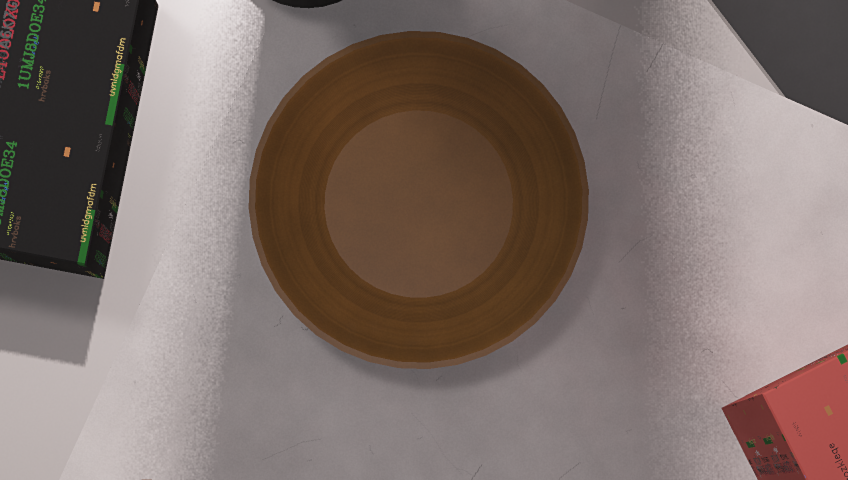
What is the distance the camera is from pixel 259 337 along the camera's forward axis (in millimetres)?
1304

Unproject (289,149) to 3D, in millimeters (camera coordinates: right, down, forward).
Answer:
(-63, -42, 1296)

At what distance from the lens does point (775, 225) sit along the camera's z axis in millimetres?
1310

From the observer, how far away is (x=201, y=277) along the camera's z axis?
4.288 ft

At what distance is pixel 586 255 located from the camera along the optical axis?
4.293 ft

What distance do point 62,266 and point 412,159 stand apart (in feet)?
0.562

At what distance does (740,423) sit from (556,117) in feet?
0.541

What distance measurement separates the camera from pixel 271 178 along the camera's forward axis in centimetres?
129.2

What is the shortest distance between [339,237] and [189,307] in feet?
0.255

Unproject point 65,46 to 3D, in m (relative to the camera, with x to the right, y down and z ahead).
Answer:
(-0.160, -0.086, 1.243)

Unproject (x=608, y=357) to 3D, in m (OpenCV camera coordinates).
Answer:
(0.086, 0.055, 1.304)

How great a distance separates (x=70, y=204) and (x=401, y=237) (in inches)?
6.40

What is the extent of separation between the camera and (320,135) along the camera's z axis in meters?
1.304

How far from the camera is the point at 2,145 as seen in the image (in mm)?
1239

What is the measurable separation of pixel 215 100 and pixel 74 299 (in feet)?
0.377

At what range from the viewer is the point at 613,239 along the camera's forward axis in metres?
1.309

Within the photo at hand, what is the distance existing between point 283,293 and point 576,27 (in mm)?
189

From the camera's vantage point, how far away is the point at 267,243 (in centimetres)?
128.6
